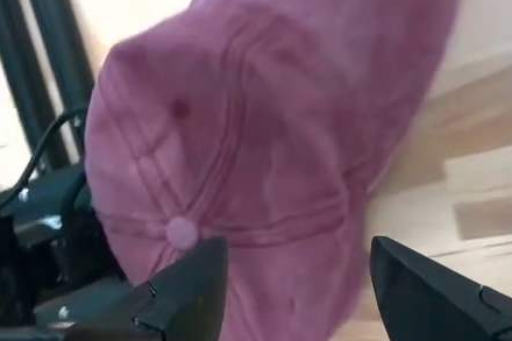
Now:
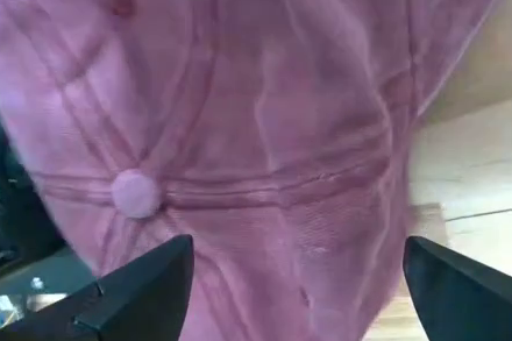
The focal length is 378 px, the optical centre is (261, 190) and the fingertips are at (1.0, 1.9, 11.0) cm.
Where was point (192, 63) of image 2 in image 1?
[223, 149]
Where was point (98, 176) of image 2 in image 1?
[155, 219]
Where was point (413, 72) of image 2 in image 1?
[363, 166]
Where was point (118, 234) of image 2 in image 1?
[165, 260]
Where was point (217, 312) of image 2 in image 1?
[231, 316]
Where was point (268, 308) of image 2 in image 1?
[266, 315]
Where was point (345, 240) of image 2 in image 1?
[319, 265]
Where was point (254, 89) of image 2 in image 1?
[263, 168]
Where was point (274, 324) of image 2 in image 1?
[270, 326]
